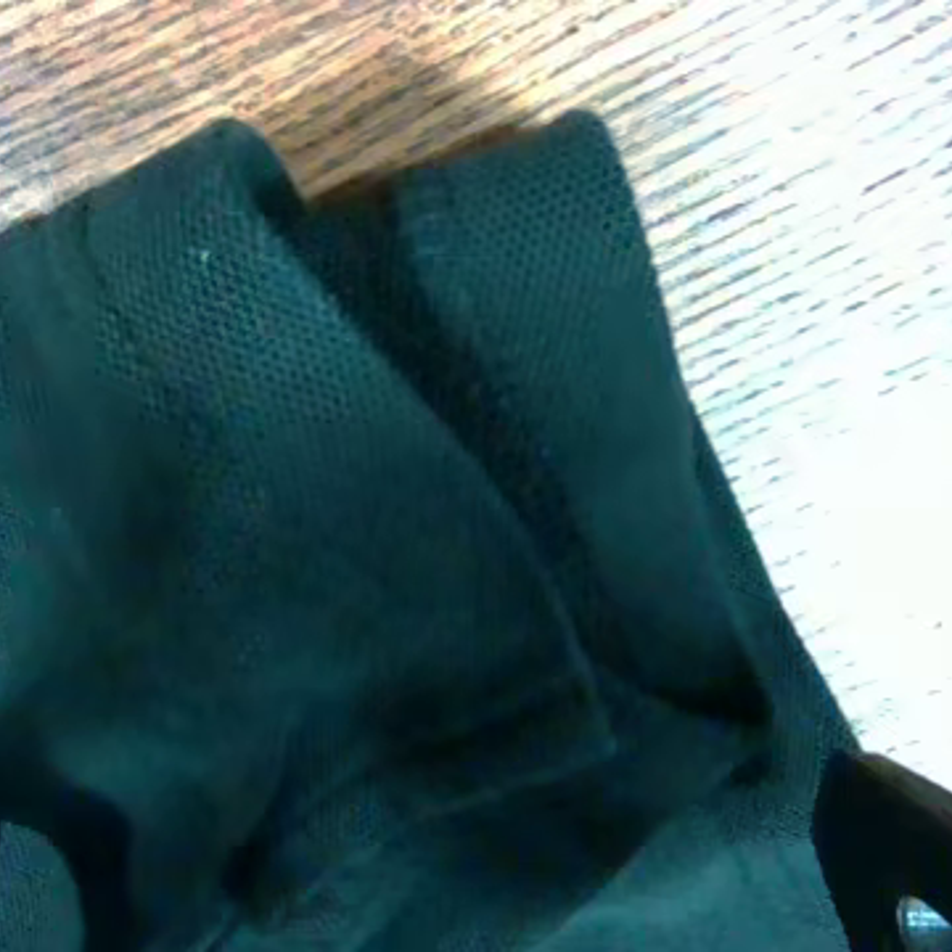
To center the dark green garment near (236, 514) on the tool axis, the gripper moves 2.0cm to the left and 2.9cm up.
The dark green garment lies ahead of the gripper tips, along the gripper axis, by 1.1cm.
